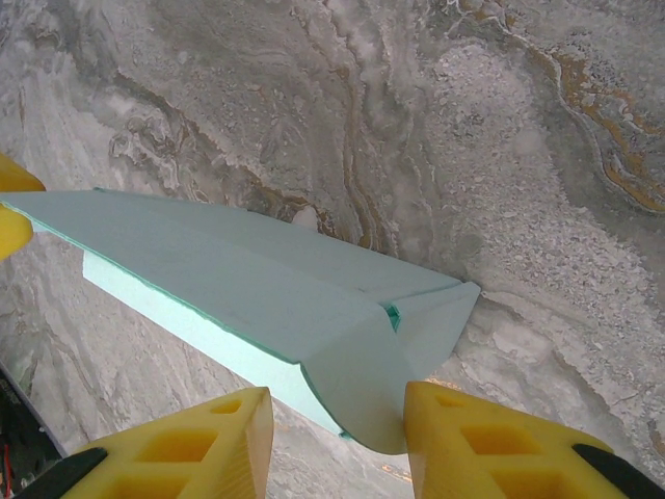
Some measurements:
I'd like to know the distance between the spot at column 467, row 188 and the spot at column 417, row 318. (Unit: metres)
0.098 metres
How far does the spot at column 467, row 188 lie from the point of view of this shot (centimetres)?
20.1 centimetres
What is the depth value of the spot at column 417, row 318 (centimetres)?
12.9 centimetres
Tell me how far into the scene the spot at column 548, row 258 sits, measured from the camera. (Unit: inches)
7.2 inches
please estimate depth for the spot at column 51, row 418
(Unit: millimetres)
386 millimetres
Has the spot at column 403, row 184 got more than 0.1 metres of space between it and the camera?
yes
